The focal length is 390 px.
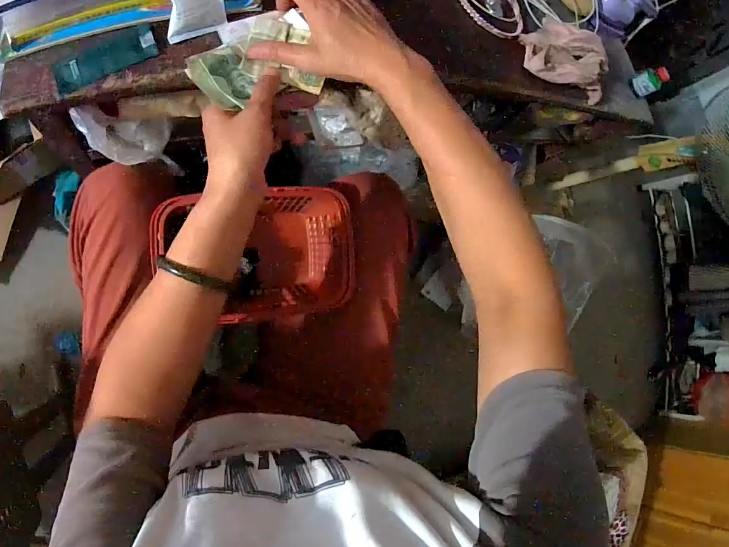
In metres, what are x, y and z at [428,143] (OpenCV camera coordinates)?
(0.054, -0.103, 0.299)

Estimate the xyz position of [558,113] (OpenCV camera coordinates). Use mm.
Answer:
(402, -306, 664)

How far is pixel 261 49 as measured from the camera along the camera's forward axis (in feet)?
0.956

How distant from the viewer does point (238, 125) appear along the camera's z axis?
10.66 inches

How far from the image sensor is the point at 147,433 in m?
0.246

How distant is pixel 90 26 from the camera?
23.3 cm

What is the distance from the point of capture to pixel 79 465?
0.205 meters

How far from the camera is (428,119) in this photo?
0.290 metres

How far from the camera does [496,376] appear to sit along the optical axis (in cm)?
27.7

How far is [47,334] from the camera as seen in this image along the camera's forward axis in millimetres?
687

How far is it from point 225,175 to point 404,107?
0.151 metres

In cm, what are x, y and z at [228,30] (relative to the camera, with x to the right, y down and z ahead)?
(-11.6, -22.5, 29.3)

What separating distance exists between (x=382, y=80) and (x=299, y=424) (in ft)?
1.230

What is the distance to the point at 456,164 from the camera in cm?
29.7
